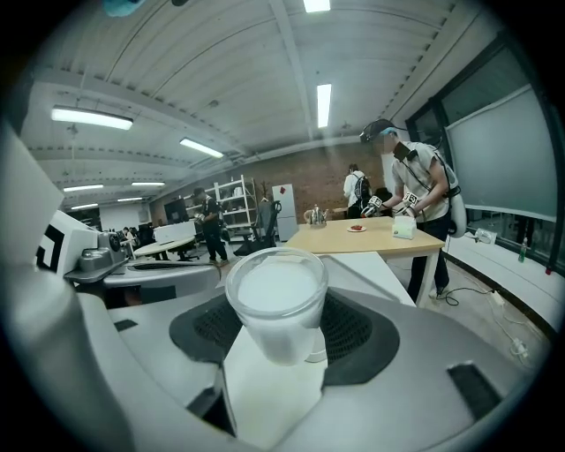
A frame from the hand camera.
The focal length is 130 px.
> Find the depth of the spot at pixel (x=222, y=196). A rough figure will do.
Looks like 4.02 m.
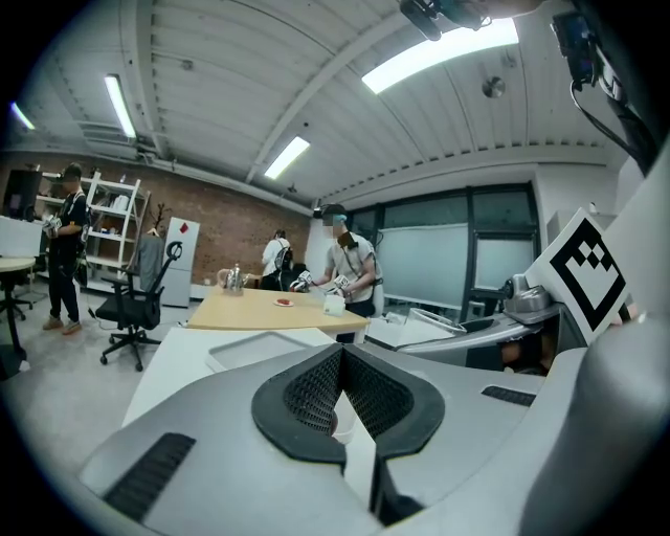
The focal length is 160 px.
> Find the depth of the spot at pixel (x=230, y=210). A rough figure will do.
Looks like 2.89 m.
